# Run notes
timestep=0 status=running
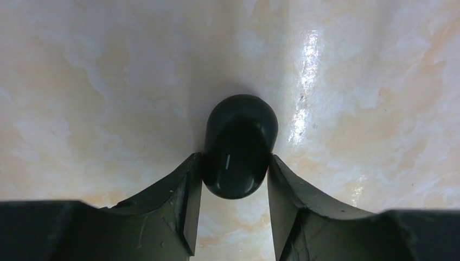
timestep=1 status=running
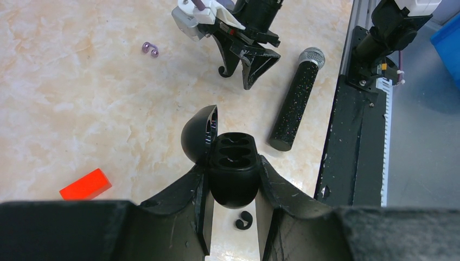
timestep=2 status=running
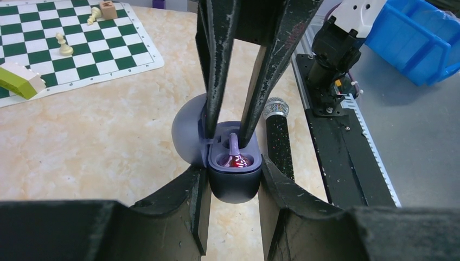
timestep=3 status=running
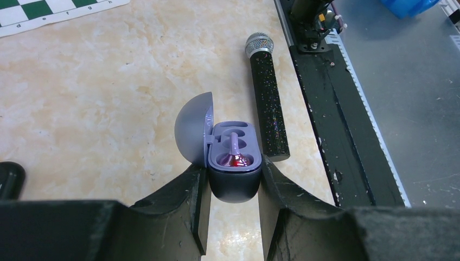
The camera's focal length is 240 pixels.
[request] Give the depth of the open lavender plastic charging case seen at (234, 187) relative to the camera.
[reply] Relative to the camera, the open lavender plastic charging case seen at (234, 187) sits at a depth of 11.0 centimeters.
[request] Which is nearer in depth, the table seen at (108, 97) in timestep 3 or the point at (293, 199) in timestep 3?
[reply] From the camera's viewpoint, the closer of the table seen at (108, 97) in timestep 3 and the point at (293, 199) in timestep 3 is the point at (293, 199) in timestep 3.
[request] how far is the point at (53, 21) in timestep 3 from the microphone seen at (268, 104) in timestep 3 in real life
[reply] The distance separating the microphone seen at (268, 104) in timestep 3 and the point at (53, 21) in timestep 3 is roughly 38.6 centimeters.
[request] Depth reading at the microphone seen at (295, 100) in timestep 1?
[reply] The distance between the camera and the microphone seen at (295, 100) in timestep 1 comes out to 41.3 centimeters.
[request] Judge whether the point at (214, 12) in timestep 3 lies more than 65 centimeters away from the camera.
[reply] No
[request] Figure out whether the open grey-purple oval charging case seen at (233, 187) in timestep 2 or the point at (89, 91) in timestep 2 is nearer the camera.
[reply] Of the point at (89, 91) in timestep 2 and the open grey-purple oval charging case seen at (233, 187) in timestep 2, the camera is closer to the open grey-purple oval charging case seen at (233, 187) in timestep 2.
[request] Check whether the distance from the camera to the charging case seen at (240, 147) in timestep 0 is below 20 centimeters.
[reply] Yes
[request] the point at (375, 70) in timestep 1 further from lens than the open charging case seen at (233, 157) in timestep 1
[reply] Yes
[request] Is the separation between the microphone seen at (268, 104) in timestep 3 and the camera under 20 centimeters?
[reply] No
